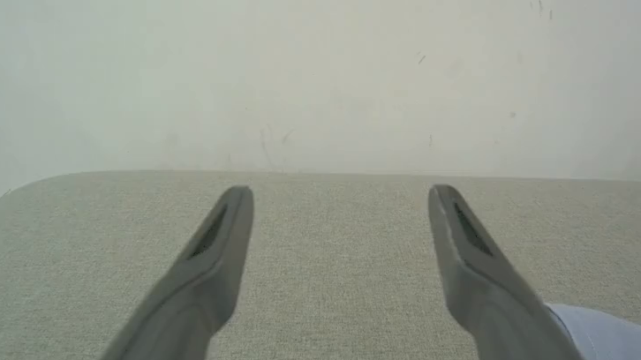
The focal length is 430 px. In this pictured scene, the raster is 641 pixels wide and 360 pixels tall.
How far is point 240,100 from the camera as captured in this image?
651 mm

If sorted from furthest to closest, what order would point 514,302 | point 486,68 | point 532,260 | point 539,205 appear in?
point 486,68, point 539,205, point 532,260, point 514,302

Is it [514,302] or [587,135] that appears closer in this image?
[514,302]

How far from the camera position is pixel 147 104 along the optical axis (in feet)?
2.160

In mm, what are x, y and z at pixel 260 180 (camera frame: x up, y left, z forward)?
(0, 70, 523)

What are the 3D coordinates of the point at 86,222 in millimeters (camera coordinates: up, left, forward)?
(-41, 227, 447)

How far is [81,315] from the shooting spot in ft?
1.074

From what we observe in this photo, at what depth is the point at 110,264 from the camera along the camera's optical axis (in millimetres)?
379

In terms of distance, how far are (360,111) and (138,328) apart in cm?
60.6

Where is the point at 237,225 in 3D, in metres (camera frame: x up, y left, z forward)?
(-0.009, 0.016, 0.091)

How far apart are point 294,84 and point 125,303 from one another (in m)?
0.391

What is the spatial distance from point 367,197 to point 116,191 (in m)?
0.281

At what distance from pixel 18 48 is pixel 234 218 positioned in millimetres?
693

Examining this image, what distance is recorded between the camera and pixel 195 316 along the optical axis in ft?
0.243

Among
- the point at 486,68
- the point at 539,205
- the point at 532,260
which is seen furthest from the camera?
the point at 486,68

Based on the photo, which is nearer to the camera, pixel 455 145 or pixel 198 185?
pixel 198 185

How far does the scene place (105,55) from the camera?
62.1cm

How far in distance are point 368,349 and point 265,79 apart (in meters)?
0.444

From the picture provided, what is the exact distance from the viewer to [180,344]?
0.226ft

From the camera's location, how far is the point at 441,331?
297 mm

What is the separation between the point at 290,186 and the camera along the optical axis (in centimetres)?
50.5

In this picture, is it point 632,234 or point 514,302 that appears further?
point 632,234

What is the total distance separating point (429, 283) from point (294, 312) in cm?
10.4
